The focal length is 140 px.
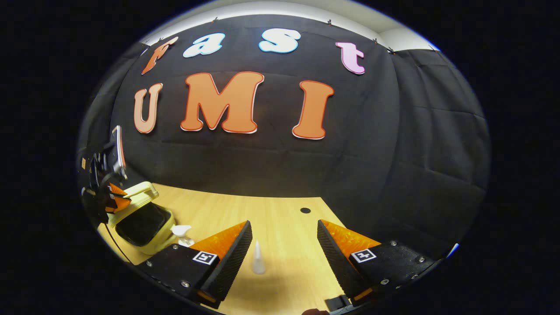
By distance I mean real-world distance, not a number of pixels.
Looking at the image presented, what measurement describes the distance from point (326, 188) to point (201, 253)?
80.0 centimetres

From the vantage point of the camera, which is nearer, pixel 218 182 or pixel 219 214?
pixel 219 214

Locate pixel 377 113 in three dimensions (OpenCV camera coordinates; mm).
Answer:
(534, -303, 602)

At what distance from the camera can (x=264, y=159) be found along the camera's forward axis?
64.9 cm

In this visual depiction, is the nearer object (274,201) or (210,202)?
(210,202)

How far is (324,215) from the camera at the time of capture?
603mm

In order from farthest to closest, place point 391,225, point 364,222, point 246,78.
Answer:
point 364,222 > point 391,225 > point 246,78

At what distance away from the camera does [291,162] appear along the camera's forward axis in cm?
67.9

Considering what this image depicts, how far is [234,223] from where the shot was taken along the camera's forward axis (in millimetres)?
494

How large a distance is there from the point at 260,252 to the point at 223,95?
0.675 m

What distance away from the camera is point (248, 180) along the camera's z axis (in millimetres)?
683

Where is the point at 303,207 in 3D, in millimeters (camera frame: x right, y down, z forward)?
(115, 263, 669)

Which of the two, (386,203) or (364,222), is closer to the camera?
(386,203)

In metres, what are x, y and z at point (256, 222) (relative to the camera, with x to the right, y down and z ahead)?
(-0.101, 0.281, 0.518)

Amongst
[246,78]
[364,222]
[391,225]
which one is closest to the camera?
[246,78]

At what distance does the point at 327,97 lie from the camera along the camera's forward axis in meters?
0.571

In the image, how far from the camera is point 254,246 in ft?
1.253

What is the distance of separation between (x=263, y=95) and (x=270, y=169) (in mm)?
386

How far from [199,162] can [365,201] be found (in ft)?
3.057

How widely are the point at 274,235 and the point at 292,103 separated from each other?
608 mm

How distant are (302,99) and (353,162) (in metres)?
0.490

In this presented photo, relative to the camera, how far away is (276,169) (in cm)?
68.0

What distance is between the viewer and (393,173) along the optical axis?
58.3cm
